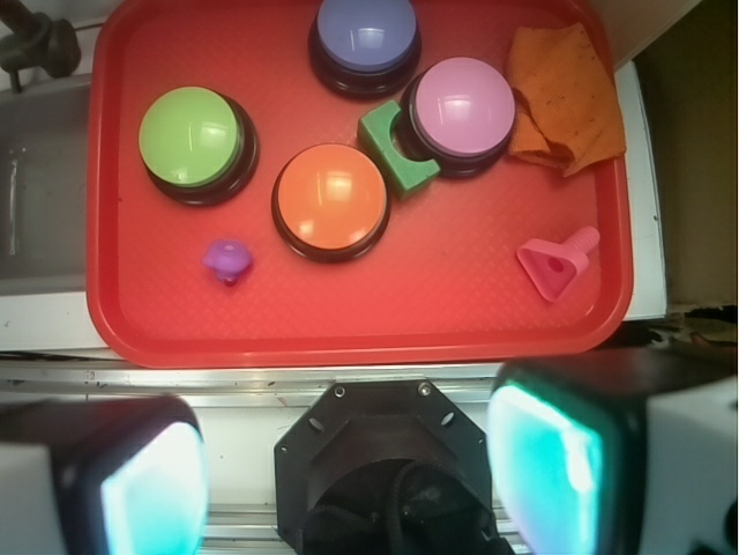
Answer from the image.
How far from the camera would you say the point at <609, 331> is (m)? No need to be exact. Leave out the unit.

0.28

what depth is the point at <674, 51> at
[m] No need to be exact. Leave out the unit.

0.27

What's the depth of the point at <358, 340> in this frame (m)? No need to be exact. Leave out the unit.

0.28

Check whether the distance from the camera to the point at <508, 256> is below 0.1 m. (Y/N)

N

Estimate how far the point at <358, 340> lies from the point at <650, 56> in the physical scene. [m] No need to be exact. Leave out the unit.

0.35

